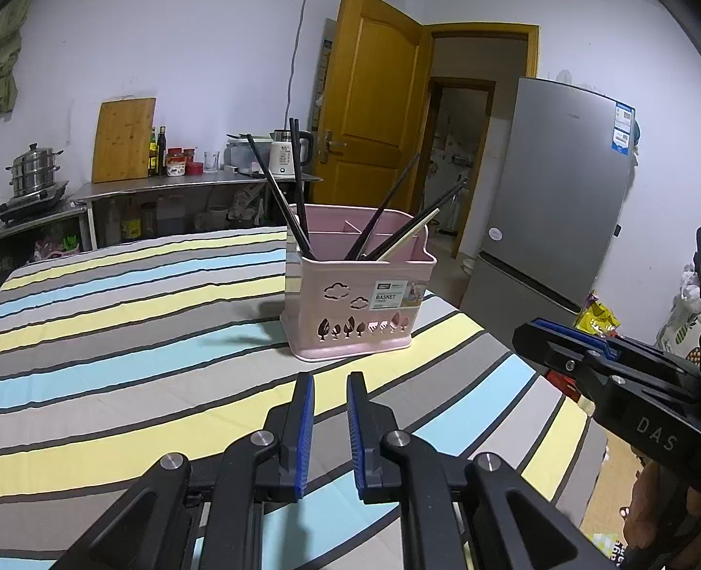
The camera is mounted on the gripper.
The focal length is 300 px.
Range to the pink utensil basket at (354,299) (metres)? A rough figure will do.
0.29
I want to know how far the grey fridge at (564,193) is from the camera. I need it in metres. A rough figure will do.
0.82
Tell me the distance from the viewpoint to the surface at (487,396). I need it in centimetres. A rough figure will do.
28
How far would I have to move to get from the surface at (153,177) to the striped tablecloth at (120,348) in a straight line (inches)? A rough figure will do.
52
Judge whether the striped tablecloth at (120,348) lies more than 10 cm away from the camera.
yes
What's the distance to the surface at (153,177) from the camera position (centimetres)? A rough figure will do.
116
